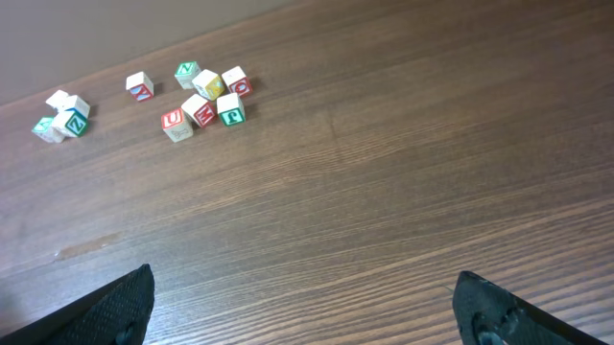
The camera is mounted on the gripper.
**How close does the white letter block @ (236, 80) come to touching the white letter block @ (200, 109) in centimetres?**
About 3.4 cm

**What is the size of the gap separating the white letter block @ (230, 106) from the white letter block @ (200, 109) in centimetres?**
About 1.3 cm

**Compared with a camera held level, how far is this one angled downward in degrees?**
About 57°

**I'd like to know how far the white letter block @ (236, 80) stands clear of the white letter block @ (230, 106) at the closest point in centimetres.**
About 2.2 cm

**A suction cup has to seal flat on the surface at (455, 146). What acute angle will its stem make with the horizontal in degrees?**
About 90°

